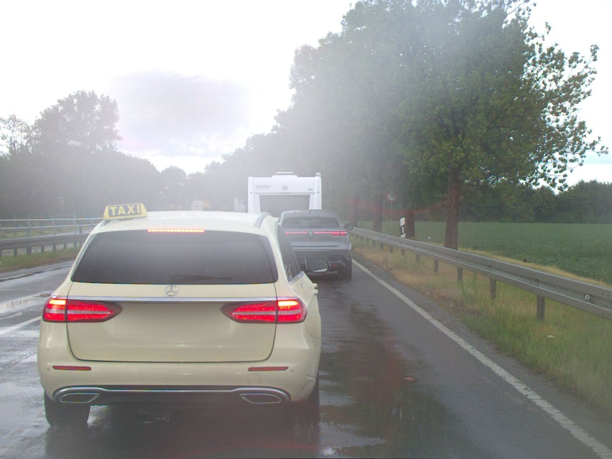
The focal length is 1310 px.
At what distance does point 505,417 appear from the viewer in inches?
380

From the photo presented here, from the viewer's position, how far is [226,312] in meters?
7.86

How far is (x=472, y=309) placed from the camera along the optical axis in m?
19.4

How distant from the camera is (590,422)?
9.31 metres

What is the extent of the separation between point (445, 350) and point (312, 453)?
6.50m

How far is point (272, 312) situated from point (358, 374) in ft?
2.12

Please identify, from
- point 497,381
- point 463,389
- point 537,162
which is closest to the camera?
point 463,389

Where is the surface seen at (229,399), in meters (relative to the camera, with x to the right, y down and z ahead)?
(-0.45, 0.99, 7.72)

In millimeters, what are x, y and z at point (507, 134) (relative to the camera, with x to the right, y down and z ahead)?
(8089, -3784, 52411)

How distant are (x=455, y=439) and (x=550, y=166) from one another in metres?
40.5

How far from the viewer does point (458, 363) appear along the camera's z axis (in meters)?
12.9

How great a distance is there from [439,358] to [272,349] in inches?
230

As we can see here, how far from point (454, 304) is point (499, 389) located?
366 inches

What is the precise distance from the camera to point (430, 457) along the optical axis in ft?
26.5

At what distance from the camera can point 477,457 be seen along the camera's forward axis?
8.02m

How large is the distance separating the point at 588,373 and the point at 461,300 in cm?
987

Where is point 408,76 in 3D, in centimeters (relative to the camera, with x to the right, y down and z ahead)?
(361, -535, 4603)

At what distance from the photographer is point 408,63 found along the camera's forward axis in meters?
45.9

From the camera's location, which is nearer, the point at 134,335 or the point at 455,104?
the point at 134,335

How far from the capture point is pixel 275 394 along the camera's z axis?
783 centimetres

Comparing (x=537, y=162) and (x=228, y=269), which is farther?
(x=537, y=162)

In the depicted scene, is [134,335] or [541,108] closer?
[134,335]

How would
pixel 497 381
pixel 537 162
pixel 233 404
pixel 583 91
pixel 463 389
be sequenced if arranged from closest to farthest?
1. pixel 233 404
2. pixel 463 389
3. pixel 497 381
4. pixel 537 162
5. pixel 583 91
